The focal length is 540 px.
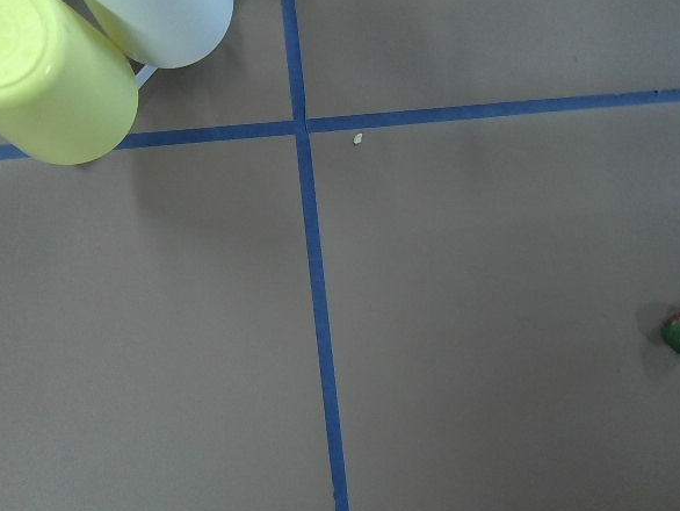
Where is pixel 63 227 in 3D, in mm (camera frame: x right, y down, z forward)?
(-185, -19, 359)

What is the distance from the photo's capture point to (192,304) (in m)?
0.367

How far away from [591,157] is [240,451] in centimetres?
32.6

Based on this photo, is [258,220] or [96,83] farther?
[258,220]

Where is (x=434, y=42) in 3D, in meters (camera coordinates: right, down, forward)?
(0.067, -0.152, 0.386)

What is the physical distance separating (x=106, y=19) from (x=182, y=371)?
0.222 m

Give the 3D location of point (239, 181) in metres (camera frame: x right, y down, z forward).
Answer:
(-0.069, -0.051, 0.371)

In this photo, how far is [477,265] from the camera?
0.387m

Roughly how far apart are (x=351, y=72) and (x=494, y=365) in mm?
231

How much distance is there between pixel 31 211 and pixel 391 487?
12.18 inches

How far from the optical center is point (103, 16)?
24.6 centimetres

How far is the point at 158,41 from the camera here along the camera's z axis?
264mm

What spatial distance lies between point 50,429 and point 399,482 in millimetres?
240

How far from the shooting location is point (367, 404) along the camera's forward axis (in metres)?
0.378

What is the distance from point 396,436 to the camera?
0.380 metres

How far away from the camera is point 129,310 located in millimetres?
363

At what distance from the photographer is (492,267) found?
388 millimetres

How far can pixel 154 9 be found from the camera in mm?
238

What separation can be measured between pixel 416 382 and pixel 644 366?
17.2 cm

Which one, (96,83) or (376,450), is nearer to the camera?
(96,83)

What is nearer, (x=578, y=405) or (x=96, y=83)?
(x=96, y=83)
